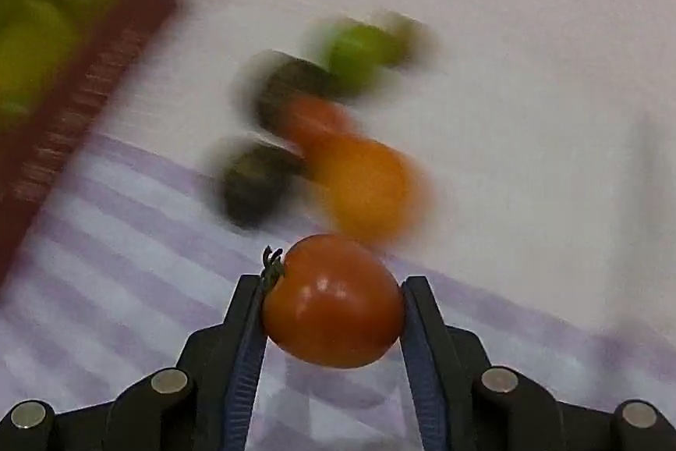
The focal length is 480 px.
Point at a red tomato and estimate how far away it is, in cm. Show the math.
Pixel: (333, 302)
Endpoints: (278, 279), (400, 332)
Size in pixels = √((400 - 278)² + (332 - 279)²) = 133 px
Real size ≈ 3.0 cm
Distance = focal length × real size / size in pixels = 480 × 3.0 / 133 = 10.8 cm
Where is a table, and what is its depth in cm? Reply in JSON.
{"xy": [608, 136], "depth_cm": 20.4}
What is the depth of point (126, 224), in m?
0.213
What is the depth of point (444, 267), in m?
0.185
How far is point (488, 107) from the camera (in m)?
0.224
